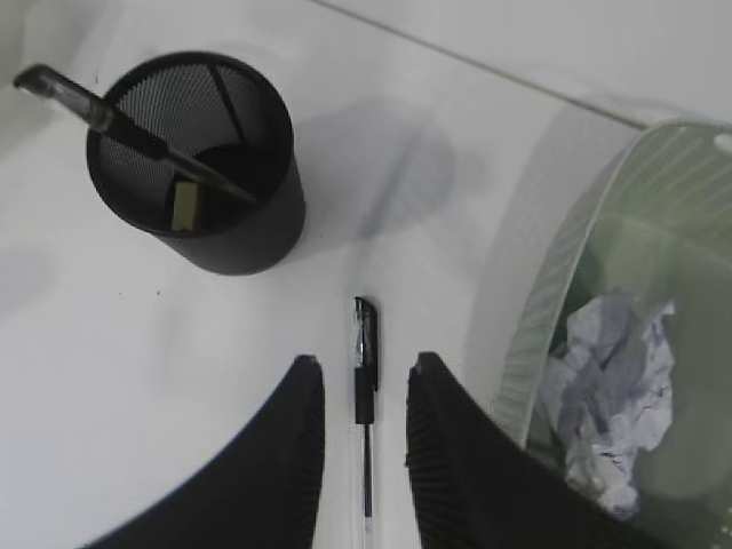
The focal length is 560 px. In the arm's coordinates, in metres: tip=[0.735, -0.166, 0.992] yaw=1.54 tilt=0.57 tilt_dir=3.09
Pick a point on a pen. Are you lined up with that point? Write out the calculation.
Pen: pixel (364, 319)
Spot straight below the gripper: (351, 347)
Offset right in the picture ≈ 0.007 m
Offset up in the picture ≈ 0.015 m
Picture right, in the arm's axes = (cos(yaw), sin(yaw)) = (cos(1.54), sin(1.54)) = (0.031, 1.000)
Picture up, in the arm's axes = (-sin(yaw), cos(yaw)) = (-1.000, 0.031)
Move = offset right × picture right + offset up × picture up = 0.007 × (0.031, 1.000) + 0.015 × (-1.000, 0.031) = (-0.015, 0.007) m
Goal = tip + move = (0.735, -0.166) + (-0.015, 0.007) = (0.720, -0.159) m
Length of the move = √((-0.015)² + 0.007²) = 0.017 m
Lined up (within 0.02 m)? 0.017 < 0.02, so yes
